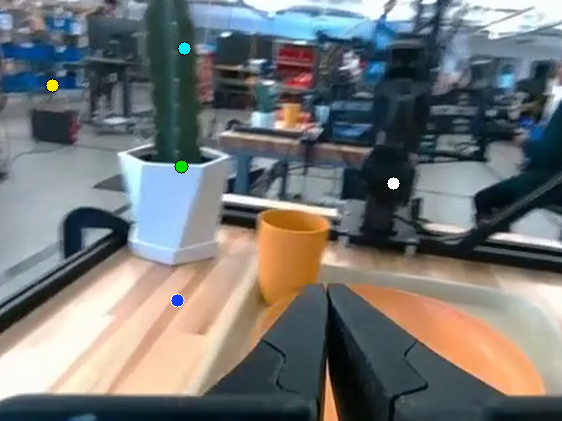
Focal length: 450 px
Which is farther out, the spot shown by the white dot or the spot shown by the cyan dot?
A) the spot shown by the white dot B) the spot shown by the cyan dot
A) the spot shown by the white dot
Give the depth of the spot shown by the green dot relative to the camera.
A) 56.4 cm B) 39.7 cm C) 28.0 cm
A) 56.4 cm
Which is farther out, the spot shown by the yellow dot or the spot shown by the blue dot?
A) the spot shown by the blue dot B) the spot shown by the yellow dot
B) the spot shown by the yellow dot
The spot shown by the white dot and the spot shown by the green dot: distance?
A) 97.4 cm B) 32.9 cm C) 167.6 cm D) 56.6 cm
B) 32.9 cm
